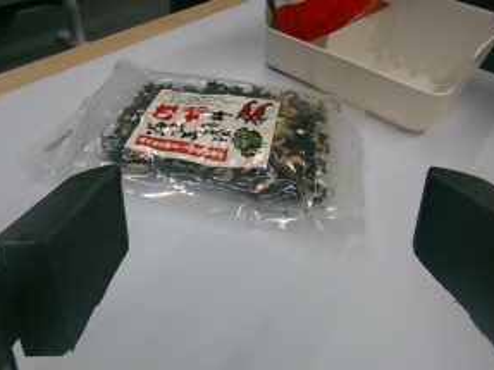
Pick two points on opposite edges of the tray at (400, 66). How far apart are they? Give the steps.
Physical size ≈ 21.6 cm
Opposite edges: (271, 65), (477, 65)
Size in the image = 477 - 271 = 206 px
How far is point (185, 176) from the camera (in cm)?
29.8
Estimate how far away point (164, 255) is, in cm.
26.3
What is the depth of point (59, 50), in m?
1.73
